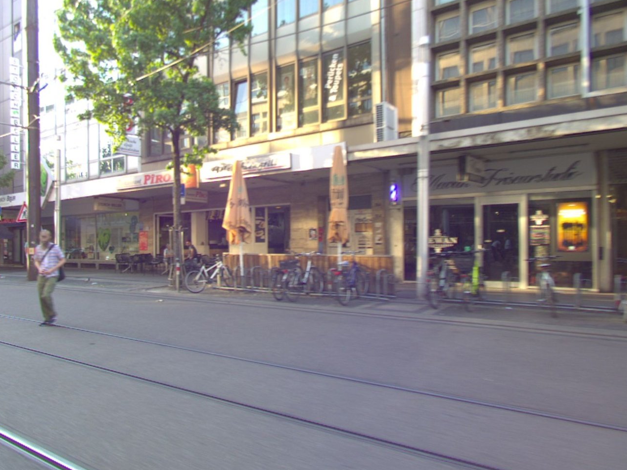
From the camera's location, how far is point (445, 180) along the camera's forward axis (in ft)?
47.4

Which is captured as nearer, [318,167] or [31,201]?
[318,167]

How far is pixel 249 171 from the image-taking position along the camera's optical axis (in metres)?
14.5

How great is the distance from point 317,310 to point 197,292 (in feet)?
14.7

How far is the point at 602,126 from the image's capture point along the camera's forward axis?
33.3ft

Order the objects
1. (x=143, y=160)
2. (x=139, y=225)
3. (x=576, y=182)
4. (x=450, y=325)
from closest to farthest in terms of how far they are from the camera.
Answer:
(x=450, y=325) < (x=576, y=182) < (x=143, y=160) < (x=139, y=225)

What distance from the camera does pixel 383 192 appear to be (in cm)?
1528

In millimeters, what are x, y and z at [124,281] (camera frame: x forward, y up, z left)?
(17102, -1671, 6911)

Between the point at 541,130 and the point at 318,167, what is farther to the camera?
the point at 318,167

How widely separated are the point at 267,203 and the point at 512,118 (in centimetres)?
818

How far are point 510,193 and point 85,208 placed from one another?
20.0m

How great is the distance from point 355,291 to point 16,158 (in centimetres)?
2497

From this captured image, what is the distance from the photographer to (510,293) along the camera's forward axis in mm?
12477

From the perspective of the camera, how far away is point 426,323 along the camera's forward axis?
863 cm

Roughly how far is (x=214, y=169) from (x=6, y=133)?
69.6 ft

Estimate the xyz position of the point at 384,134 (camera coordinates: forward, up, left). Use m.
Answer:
(13.65, 2.65, -1.89)

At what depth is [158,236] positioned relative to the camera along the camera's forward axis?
2094cm

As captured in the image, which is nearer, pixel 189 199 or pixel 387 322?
pixel 387 322

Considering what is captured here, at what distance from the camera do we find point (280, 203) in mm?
17251

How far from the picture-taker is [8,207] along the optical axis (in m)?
23.1

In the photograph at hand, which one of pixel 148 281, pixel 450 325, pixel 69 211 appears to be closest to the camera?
pixel 450 325

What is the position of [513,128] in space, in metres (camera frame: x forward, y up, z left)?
(10.92, 2.17, -4.13)

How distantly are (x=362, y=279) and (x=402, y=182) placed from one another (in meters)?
4.35
